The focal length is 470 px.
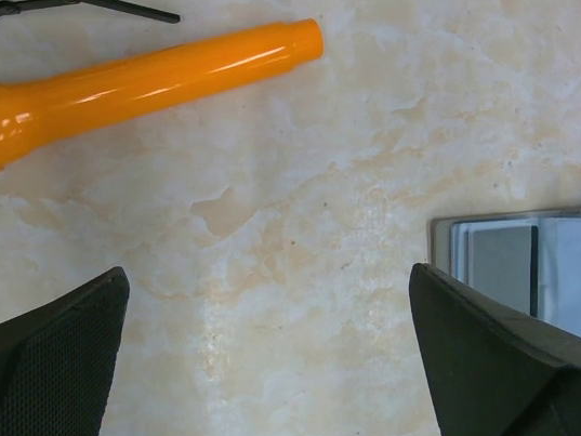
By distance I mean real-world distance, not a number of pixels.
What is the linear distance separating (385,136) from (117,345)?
24.2 cm

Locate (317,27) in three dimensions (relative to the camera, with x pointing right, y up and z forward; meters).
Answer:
(0.016, 0.115, 0.281)

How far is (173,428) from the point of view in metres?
0.308

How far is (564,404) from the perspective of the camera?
0.237ft

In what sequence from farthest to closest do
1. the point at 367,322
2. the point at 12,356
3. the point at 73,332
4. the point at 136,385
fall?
the point at 367,322 > the point at 136,385 > the point at 73,332 > the point at 12,356

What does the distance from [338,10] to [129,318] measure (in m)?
0.244

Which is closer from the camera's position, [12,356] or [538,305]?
[12,356]

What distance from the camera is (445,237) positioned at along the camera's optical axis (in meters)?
0.336

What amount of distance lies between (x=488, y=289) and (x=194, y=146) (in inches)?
8.93

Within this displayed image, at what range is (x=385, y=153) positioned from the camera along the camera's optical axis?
325 millimetres

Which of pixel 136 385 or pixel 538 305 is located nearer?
pixel 136 385

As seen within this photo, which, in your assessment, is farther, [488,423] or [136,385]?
[136,385]

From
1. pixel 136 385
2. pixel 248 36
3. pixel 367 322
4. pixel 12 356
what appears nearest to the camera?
pixel 12 356

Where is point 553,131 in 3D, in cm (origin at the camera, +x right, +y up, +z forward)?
(19.5, 6.4, 35.2)

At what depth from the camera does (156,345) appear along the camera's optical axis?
11.85 inches

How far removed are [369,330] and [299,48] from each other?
195 millimetres

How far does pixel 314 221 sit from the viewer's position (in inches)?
12.50

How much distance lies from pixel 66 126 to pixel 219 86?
0.289 ft

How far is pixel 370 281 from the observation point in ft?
1.081

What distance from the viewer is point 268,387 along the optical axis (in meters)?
0.320

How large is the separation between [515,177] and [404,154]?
9.0cm

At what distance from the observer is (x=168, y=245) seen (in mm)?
298

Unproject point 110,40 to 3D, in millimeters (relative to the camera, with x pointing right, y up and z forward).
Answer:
(-110, 109, 281)
